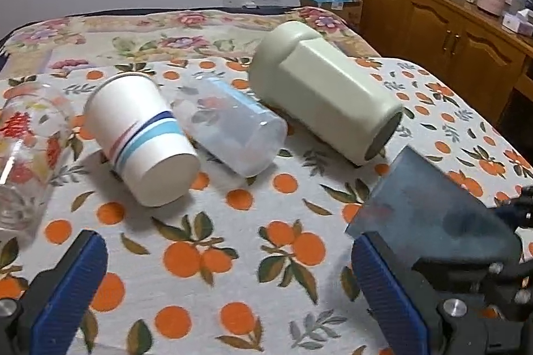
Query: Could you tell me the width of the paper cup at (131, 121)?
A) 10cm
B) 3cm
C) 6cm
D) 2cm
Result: C) 6cm
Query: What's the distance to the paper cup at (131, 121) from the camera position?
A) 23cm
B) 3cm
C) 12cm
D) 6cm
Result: A) 23cm
